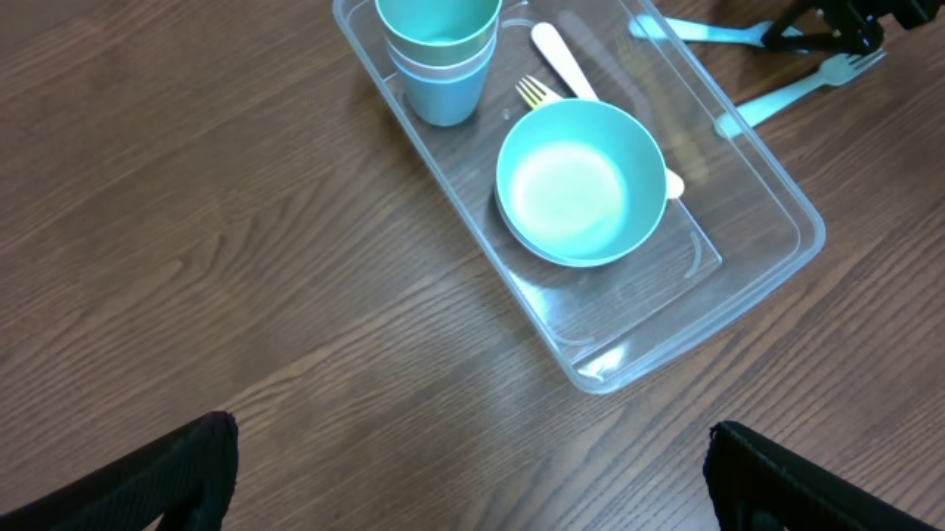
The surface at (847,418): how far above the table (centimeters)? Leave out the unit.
0.0
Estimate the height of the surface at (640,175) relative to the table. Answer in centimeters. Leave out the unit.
4.0
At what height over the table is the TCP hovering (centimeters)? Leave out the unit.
27.8
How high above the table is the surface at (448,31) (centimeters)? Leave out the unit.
6.6
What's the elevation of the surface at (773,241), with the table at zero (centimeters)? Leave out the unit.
6.4
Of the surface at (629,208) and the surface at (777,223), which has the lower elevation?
surface at (629,208)
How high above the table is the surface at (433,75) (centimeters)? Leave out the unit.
9.6
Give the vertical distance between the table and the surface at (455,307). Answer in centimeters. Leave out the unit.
0.0
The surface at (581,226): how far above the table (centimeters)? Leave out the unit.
2.0
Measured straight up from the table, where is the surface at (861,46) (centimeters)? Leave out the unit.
8.1
